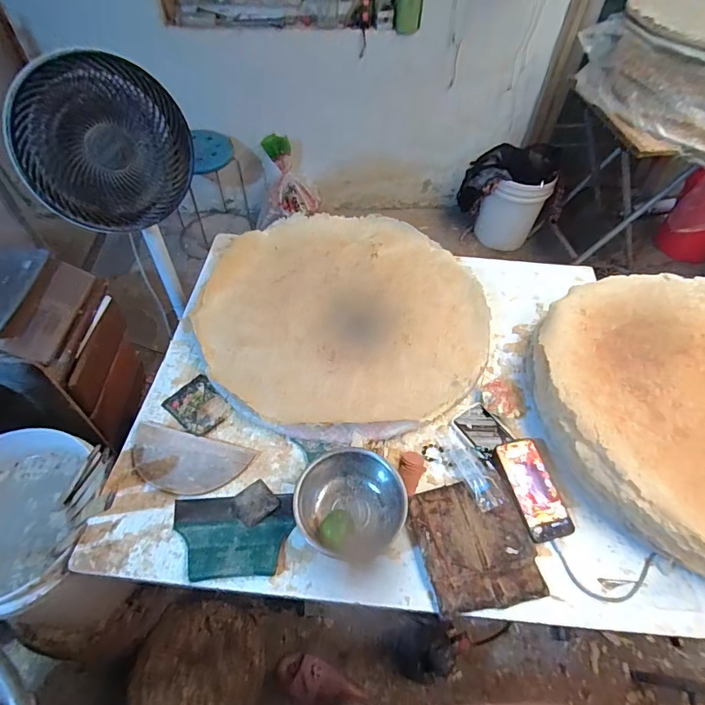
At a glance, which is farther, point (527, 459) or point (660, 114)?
point (660, 114)

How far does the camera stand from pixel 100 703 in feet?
3.46

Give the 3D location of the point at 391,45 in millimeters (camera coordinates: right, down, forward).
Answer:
(160, -1243, 1786)

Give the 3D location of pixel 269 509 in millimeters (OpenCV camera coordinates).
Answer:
(-132, 250, 702)

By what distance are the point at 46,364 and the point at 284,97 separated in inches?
57.43

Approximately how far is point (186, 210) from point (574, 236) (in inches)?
75.24

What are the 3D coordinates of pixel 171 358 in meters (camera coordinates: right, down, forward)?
(-0.362, 0.012, 0.879)

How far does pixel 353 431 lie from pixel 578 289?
572 mm

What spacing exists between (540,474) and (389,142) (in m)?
1.79

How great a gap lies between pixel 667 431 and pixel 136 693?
3.719ft

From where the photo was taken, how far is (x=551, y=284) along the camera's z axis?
3.482ft

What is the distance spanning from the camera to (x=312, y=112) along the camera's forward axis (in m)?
1.93

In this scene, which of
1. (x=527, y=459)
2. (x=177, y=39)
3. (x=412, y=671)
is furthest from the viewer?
(x=177, y=39)

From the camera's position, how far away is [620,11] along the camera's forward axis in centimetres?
166.4

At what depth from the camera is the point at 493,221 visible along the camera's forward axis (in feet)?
6.92

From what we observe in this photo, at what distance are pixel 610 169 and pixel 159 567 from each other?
223.4 cm

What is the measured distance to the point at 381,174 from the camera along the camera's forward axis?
218.8 centimetres

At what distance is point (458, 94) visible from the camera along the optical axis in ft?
6.30

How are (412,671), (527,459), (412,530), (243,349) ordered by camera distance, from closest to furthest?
(412,530), (527,459), (243,349), (412,671)

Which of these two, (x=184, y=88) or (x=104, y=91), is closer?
(x=104, y=91)

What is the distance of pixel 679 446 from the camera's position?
2.369 ft

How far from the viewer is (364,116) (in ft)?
6.46

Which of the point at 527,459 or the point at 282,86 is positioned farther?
the point at 282,86
